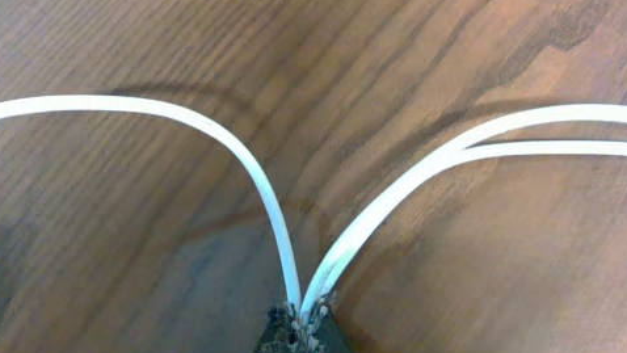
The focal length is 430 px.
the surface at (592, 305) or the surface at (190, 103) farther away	surface at (190, 103)
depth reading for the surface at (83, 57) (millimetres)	139
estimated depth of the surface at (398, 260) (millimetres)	101
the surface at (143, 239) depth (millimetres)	112
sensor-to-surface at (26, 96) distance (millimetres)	136
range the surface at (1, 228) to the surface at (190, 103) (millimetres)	67
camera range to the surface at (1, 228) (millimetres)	119
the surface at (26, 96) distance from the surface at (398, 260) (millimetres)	128
